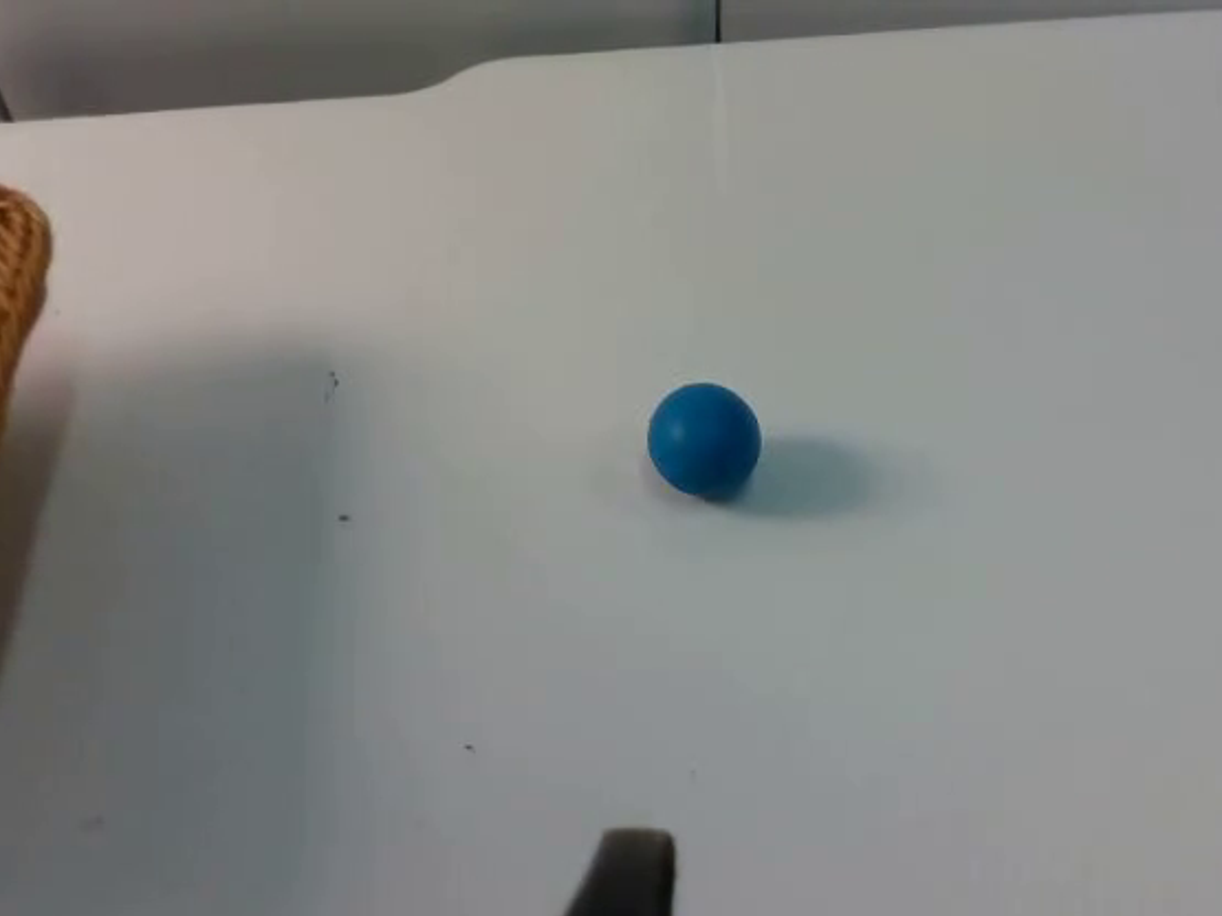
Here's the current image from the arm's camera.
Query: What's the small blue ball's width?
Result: ~43 mm.
